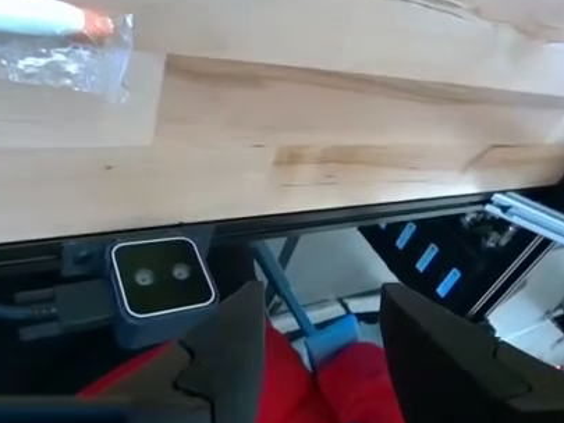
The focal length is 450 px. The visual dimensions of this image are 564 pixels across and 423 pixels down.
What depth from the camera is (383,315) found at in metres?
0.096

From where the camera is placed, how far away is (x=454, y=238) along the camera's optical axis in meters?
0.554

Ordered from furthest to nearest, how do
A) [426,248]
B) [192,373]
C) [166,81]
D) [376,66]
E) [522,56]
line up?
1. [426,248]
2. [522,56]
3. [376,66]
4. [166,81]
5. [192,373]

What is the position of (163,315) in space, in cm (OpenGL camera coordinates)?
(-5.4, -4.8, -20.5)

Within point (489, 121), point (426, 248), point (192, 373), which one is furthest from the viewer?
point (426, 248)

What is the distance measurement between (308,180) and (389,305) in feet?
0.619

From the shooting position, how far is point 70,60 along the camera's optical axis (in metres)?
0.163

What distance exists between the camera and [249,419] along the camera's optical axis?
0.082 metres

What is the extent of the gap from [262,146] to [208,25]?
74mm

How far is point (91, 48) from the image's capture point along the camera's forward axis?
164 millimetres

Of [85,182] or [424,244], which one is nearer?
[85,182]

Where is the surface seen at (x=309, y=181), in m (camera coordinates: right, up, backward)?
(0.017, 0.018, -0.277)

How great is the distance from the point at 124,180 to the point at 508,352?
7.23 inches

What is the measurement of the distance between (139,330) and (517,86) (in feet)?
0.953

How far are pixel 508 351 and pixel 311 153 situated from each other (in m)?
0.202

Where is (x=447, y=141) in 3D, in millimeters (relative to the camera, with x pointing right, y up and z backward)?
(117, 49, -320)

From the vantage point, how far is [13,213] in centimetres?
19.5

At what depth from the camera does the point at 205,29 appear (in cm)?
18.1

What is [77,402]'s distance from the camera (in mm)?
34

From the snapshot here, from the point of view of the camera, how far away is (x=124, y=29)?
16.6cm

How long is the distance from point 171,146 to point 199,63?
4.2cm

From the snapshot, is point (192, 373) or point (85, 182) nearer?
point (192, 373)

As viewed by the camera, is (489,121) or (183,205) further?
(489,121)
